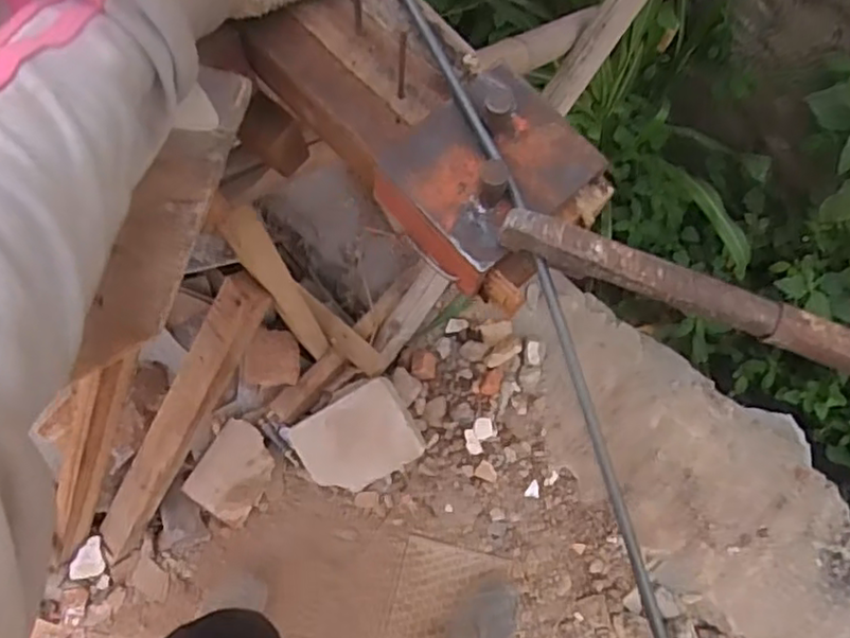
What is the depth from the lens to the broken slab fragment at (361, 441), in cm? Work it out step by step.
Opposite edges: (305, 470), (408, 411)
True span parallel to the image plane: about 21.2 cm
Span in the image = sqrt((408 - 305)^2 + (470 - 411)^2) = 119 px
Focal length: about 690 px
Depth = focal length * true span / span in the image = 690 * 21.2 / 119 = 122.9 cm
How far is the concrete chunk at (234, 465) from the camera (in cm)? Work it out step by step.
Opposite edges: (260, 432), (205, 511)
True span parallel to the image plane: about 17.4 cm
Span in the image = sqrt((260 - 205)^2 + (511 - 432)^2) = 96 px
Depth = focal length * true span / span in the image = 690 * 17.4 / 96 = 125.1 cm
